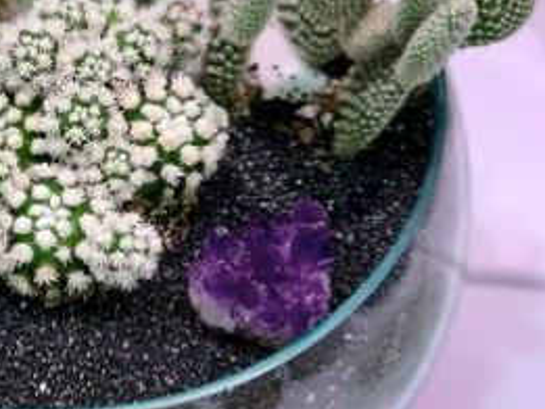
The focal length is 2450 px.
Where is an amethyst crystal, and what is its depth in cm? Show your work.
Position in the image: (266, 276)
Opposite edges: (199, 314), (328, 238)
Apparent size = √((328 − 199)² + (314 − 238)²) = 150 px
True size ≈ 4.1 cm
Distance = focal length × true size / apparent size = 2450 × 4.1 / 150 = 67.0 cm
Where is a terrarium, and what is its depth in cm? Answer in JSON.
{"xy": [57, 159], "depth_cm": 69.8}
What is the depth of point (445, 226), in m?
0.73
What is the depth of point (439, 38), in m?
0.67
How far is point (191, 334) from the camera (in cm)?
68.7
